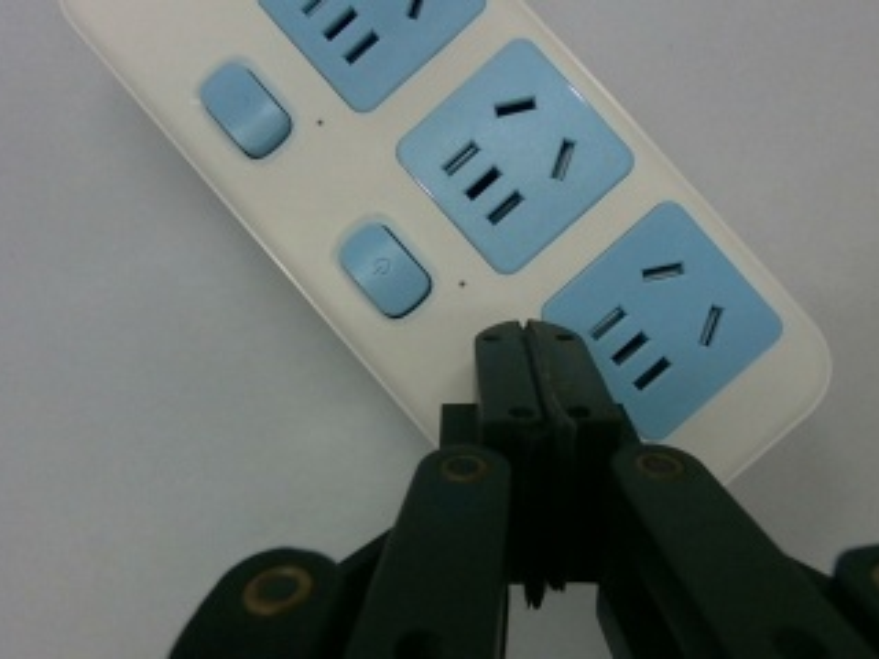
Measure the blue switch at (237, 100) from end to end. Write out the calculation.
Physical size ≈ 1.9 cm
Opposite edges: (214, 73), (276, 146)
Size in the image = √((276 - 214)² + (146 - 73)²) = 96 px
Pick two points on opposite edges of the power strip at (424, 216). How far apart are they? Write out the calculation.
Physical size ≈ 6.9 cm
Opposite edges: (319, 310), (586, 73)
Size in the image = √((586 - 319)² + (310 - 73)²) = 357 px
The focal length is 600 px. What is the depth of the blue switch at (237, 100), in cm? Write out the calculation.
Distance = focal length · physical size / size in the image = 600 · 1.9 / 96 = 11.9 cm
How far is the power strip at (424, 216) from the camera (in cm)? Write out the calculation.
Distance = focal length · physical size / size in the image = 600 · 6.9 / 357 = 11.6 cm
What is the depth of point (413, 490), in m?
0.067
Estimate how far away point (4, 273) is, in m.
0.150
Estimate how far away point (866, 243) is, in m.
0.140
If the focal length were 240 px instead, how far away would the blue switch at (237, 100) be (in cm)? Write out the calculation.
Distance = focal length · physical size / size in the image = 240 · 1.9 / 96 = 4.8 cm
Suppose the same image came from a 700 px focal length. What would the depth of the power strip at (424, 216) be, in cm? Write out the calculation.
Distance = focal length · physical size / size in the image = 700 · 6.9 / 357 = 13.5 cm
